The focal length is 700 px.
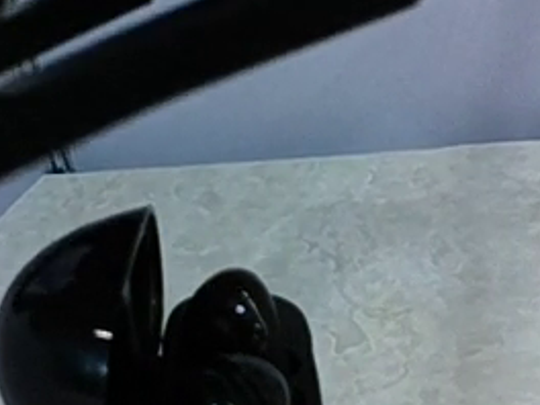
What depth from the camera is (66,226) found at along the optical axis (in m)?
0.838

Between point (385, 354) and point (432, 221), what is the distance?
19.1 centimetres

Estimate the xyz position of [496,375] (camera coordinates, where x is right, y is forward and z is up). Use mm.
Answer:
(166, 486, -129)

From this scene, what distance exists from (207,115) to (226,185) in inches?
5.94

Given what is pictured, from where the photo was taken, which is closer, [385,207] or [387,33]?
[385,207]

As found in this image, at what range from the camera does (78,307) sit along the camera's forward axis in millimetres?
76

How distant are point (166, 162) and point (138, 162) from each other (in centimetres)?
4.6

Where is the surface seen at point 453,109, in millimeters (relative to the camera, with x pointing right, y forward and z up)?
(231, 851, 114)

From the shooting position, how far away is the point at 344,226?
71.1 centimetres

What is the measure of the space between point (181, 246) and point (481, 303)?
12.92 inches

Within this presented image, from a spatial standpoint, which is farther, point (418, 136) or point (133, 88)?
point (418, 136)

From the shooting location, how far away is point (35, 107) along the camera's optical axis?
7.6 centimetres

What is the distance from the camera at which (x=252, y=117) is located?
933 mm

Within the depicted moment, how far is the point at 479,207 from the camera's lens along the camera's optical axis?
0.686 m

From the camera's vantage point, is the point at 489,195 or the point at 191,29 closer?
the point at 191,29

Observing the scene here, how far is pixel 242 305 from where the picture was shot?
3.50 inches

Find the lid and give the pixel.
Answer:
(70, 350)

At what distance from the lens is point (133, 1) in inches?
5.51
